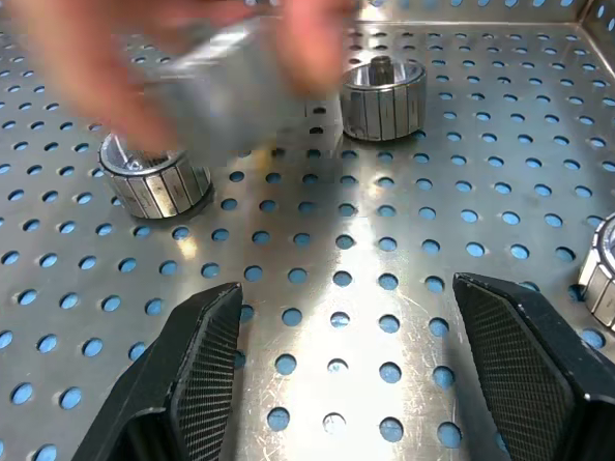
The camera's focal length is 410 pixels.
Distance from the surface at [285, 313] to the surface at [504, 339]? [cm]

7.0 cm.

What's the straight distance from the surface at [213, 304] over to the surface at [363, 252]? [cm]

7.3 cm.

The surface at [433, 408] from the surface at [568, 181], distance? [cm]

11.2 cm.

how much deeper in the frame is the surface at [363, 252] than the surface at [433, 408]
[cm]

3.8 cm.

